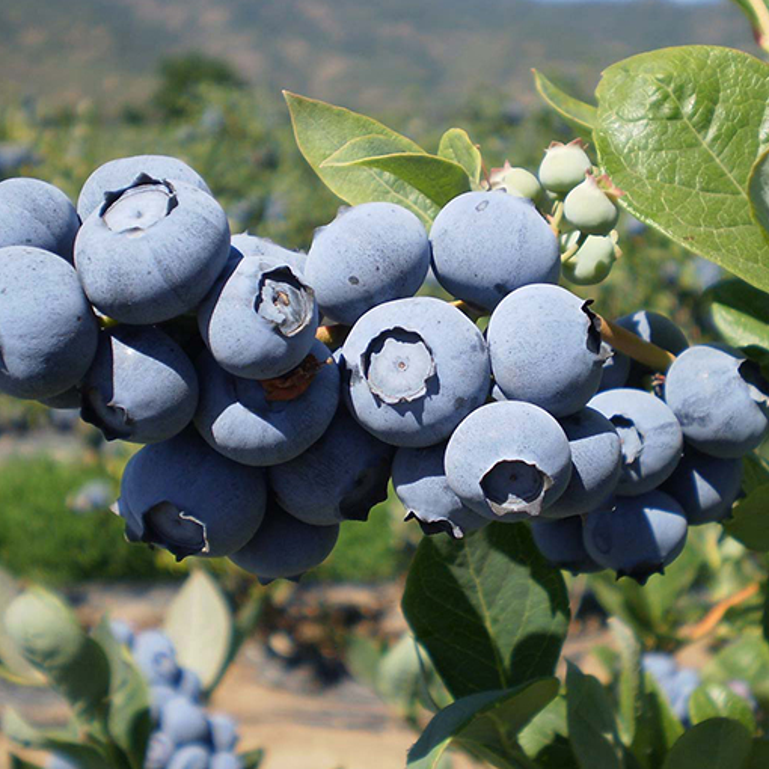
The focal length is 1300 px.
* **the spot at pixel (x=487, y=361) range from camera (centimetres):** 14.8
* **true distance the cluster of blueberries located at (x=385, y=368) to the green leaf located at (x=709, y=166) (centimetres):** 5.1
* **the green leaf located at (x=709, y=166) distance from lens (centimetres):** 16.2
* **camera-nearest of the spot at pixel (x=637, y=88) and the blueberry located at (x=151, y=251):** blueberry located at (x=151, y=251)
* **distance from camera to the cluster of blueberries located at (x=385, y=368) (centimetres):** 14.2
* **the spot at pixel (x=260, y=401) distance from viewpoint (centimetres):** 14.4
* **true distance the spot at pixel (x=487, y=361) to the blueberry located at (x=151, y=251) (centimetres):** 3.9
